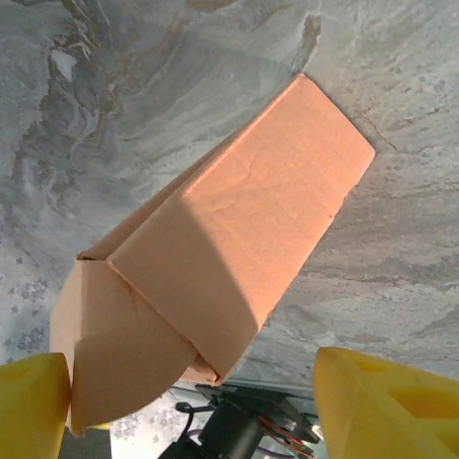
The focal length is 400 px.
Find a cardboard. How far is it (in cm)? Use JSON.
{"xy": [162, 304], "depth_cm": 9.5}
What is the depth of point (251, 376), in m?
0.41
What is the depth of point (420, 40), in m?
0.11
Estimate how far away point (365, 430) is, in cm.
6.8
